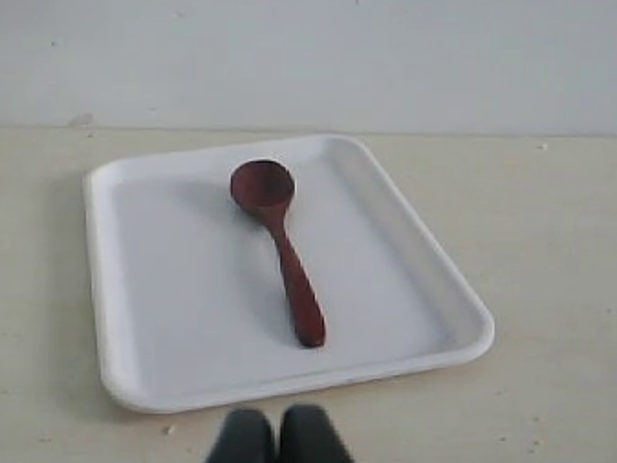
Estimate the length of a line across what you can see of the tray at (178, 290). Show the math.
Actual span ≈ 19.8 cm
Edge pixels: (92, 293), (438, 244)
Apparent span = √((438 - 92)² + (293 - 244)²) = 349 px
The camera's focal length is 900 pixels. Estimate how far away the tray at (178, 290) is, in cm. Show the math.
Depth = focal length × actual span / apparent span = 900 × 19.8 / 349 = 51.1 cm
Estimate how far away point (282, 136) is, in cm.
67.3
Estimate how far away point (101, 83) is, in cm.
67.1
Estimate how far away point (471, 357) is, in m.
0.44
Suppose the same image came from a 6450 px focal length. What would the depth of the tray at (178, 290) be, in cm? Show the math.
Depth = focal length × actual span / apparent span = 6450 × 19.8 / 349 = 365.9 cm
